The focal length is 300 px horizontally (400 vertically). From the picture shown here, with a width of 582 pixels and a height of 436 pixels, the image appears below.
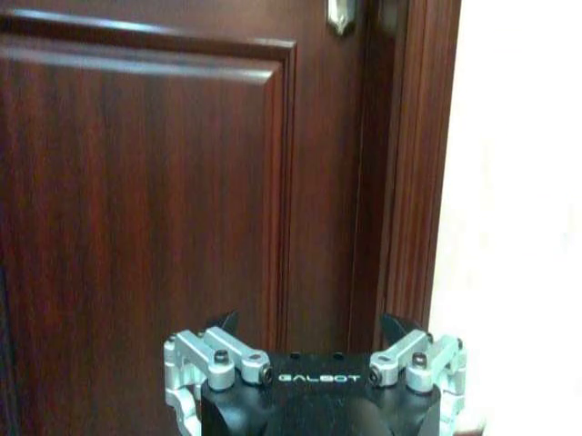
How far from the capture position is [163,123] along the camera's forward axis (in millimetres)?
450

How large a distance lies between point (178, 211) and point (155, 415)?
28.1 centimetres

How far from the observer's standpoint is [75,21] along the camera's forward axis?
0.409 metres

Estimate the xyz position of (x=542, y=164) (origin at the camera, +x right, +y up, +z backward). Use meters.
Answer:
(0.382, 0.065, -0.455)

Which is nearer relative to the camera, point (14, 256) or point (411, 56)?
point (411, 56)

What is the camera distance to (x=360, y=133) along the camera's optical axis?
0.496m

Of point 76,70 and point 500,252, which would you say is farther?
point 500,252

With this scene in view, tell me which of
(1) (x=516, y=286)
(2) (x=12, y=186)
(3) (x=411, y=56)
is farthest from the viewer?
(1) (x=516, y=286)

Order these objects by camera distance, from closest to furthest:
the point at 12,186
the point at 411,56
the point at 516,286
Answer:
1. the point at 411,56
2. the point at 12,186
3. the point at 516,286

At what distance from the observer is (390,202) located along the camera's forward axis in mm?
421

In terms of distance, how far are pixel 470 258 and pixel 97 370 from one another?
618 mm

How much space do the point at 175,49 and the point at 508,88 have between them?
19.29 inches

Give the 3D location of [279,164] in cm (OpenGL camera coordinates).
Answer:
(-2.5, 7.0, -49.1)

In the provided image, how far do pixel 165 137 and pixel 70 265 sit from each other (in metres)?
0.212

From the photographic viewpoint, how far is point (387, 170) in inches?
16.33

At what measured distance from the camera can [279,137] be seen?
483mm

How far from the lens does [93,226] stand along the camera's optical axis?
0.456 metres

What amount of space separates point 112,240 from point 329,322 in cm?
37.8

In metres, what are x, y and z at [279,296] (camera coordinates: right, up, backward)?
(-0.027, -0.100, -0.524)

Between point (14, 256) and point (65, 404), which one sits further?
point (65, 404)

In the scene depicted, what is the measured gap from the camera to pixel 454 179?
43.2 cm

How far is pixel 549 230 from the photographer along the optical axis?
474mm

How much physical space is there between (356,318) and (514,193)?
0.288 metres
